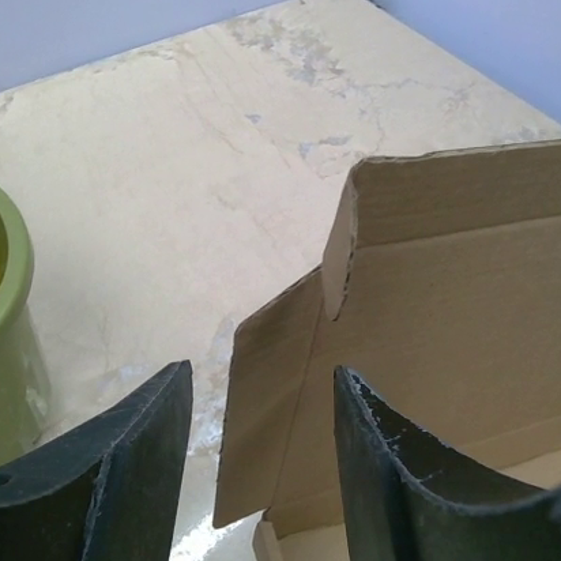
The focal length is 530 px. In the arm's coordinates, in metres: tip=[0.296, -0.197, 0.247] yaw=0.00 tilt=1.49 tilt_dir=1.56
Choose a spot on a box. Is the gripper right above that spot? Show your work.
Box: pixel (514, 286)
Spot straight below the gripper: (254, 407)
Offset right in the image ≈ 0.082 m
Offset up in the image ≈ 0.035 m
Image right, in the arm's axes = (cos(yaw), sin(yaw)) = (cos(0.00), sin(0.00)) = (1.000, 0.000)
Image up, in the arm's axes = (-sin(yaw), cos(yaw)) = (0.000, 1.000)
Move = offset right × image right + offset up × image up = 0.082 × (1.000, 0.000) + 0.035 × (0.000, 1.000) = (0.082, 0.035) m
Goal = tip + move = (0.296, -0.197) + (0.082, 0.035) = (0.378, -0.162) m
Length of the move = √(0.082² + 0.035²) = 0.089 m
Lined up (within 0.02 m)? 0.089 ≥ 0.02, so no
